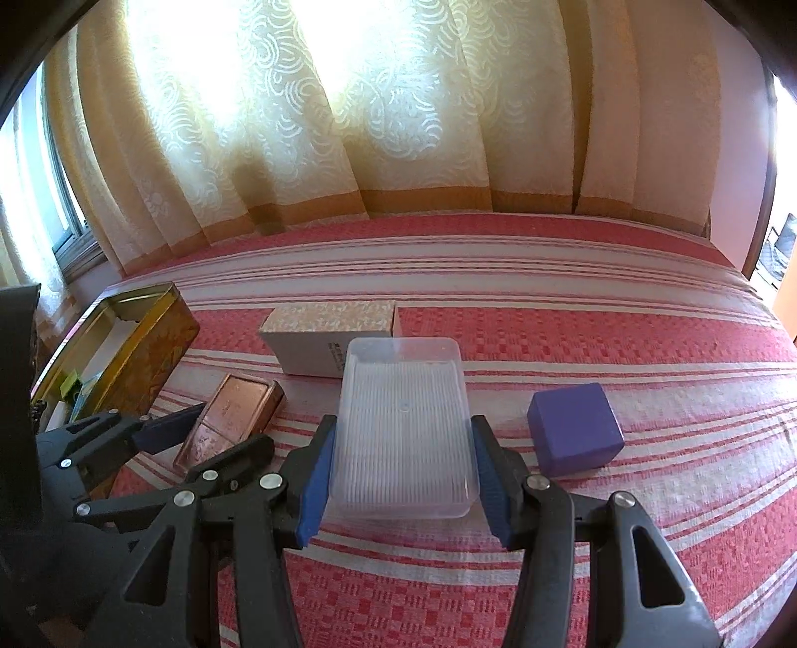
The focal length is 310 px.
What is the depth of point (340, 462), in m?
0.103
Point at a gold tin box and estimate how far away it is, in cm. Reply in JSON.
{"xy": [153, 318], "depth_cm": 18.7}
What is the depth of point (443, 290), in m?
0.233
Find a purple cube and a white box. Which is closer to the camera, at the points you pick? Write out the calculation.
Purple cube: at (577, 435), depth ≈ 11.4 cm
White box: at (308, 336), depth ≈ 15.7 cm
Comparison: 11.4 < 15.7
Closer to the camera: purple cube
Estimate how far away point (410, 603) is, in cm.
9.1
